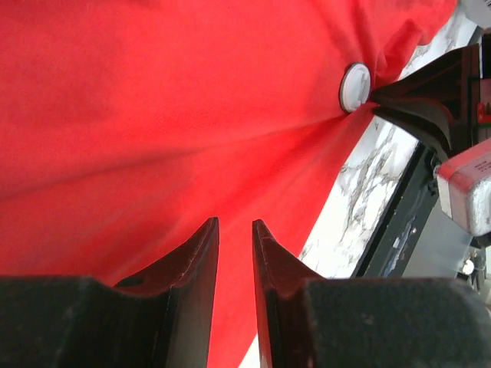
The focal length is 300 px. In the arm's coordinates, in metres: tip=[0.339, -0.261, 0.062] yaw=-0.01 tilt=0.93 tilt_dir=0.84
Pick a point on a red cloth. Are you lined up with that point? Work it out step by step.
Red cloth: pixel (156, 116)
Going straight down, the gripper lands at: (196, 209)
Error right in the image ≈ -0.027 m
Error up in the image ≈ 0.053 m
Image right, in the arm's axes = (cos(yaw), sin(yaw)) = (cos(-0.01), sin(-0.01)) = (1.000, -0.010)
Image up, in the arm's axes = (-sin(yaw), cos(yaw)) = (0.010, 1.000)
Move = error right × image right + error up × image up = -0.027 × (1.000, -0.010) + 0.053 × (0.010, 1.000) = (-0.026, 0.053) m
New position = tip + move = (0.339, -0.261) + (-0.026, 0.053) = (0.313, -0.208) m
Distance to move = √((-0.026)² + 0.053²) = 0.059 m
Lined up (within 0.02 m)? 0.059 ≥ 0.02, so no
